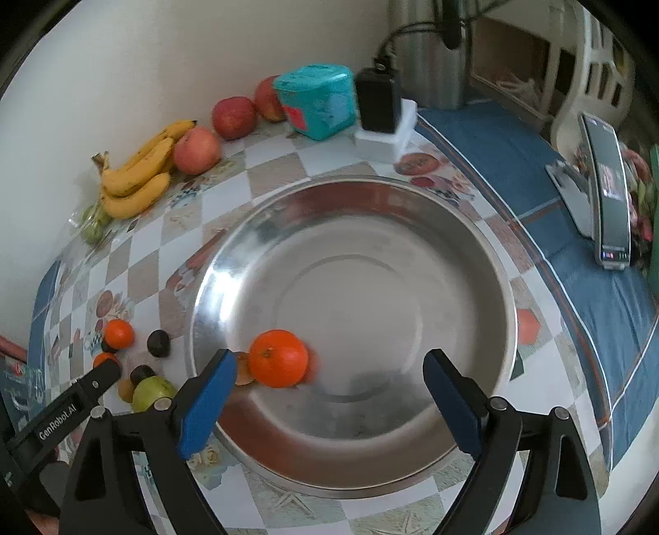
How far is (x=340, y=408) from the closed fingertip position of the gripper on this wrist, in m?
0.057

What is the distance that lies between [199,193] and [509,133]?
1.434ft

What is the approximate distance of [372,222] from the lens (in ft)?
0.682

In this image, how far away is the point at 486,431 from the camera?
58 millimetres

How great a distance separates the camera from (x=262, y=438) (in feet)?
0.468

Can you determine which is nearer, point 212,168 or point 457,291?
point 457,291

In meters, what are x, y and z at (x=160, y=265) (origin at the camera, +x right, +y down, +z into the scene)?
(-0.196, -0.021, 0.247)

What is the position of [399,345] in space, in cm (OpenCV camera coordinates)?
(4.9, 4.4, 16.8)

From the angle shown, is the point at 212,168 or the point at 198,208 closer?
the point at 198,208

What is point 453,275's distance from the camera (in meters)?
0.174

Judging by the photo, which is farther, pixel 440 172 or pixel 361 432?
pixel 440 172

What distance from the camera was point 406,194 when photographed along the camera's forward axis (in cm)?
18.5

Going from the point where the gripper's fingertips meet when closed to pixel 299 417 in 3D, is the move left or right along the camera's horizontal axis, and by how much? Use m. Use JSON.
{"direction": "left", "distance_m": 0.022}

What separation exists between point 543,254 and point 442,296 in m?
0.118

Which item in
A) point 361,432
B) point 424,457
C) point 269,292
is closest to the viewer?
point 424,457

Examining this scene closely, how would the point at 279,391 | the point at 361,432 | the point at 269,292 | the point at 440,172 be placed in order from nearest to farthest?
1. the point at 361,432
2. the point at 279,391
3. the point at 269,292
4. the point at 440,172

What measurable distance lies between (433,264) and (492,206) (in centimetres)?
9.8

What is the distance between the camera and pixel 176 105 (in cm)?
30.1

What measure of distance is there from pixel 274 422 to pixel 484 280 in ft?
0.582

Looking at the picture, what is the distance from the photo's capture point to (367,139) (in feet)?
0.750

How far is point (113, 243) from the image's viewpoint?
29.8 cm

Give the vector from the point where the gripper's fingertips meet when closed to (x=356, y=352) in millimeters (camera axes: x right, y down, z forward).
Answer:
(18, 13, 43)

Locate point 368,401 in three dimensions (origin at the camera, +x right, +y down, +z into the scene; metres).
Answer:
(0.027, 0.080, 0.156)

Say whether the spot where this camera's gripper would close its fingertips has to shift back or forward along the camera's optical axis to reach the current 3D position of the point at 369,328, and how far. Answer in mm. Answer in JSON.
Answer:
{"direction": "forward", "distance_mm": 48}

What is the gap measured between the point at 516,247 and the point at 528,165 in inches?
5.62

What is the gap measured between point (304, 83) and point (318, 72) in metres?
0.028

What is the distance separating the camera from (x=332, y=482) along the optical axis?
112mm
